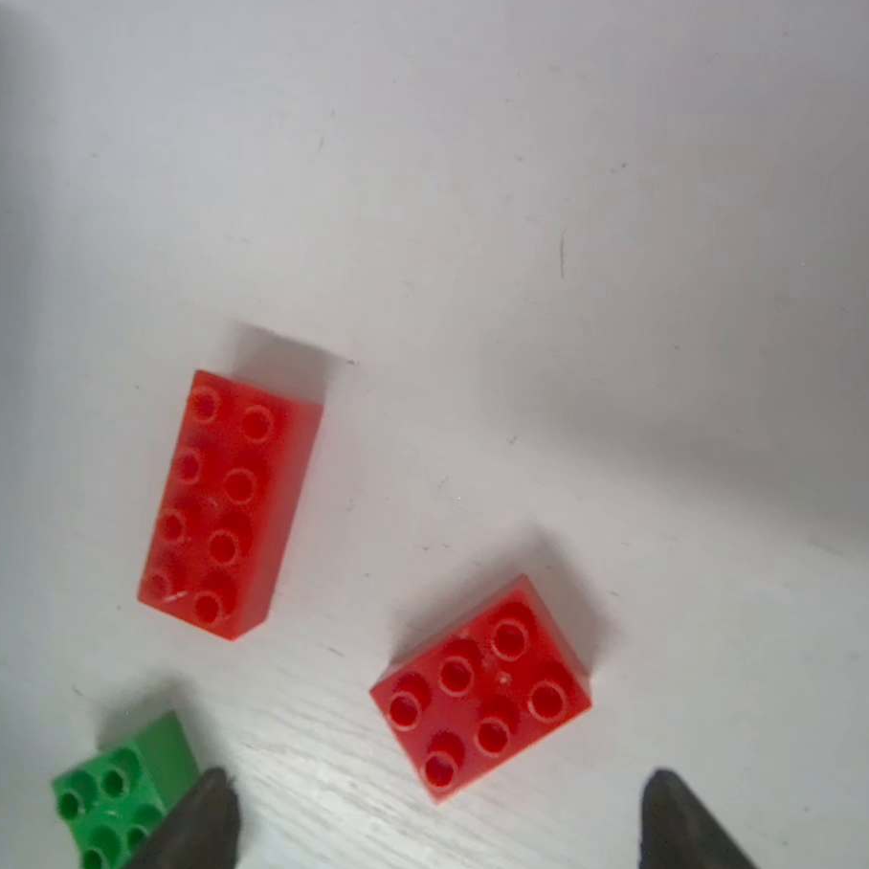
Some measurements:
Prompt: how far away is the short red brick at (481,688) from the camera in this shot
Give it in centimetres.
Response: 16.1 cm

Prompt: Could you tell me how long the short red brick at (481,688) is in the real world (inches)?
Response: 2.0 in

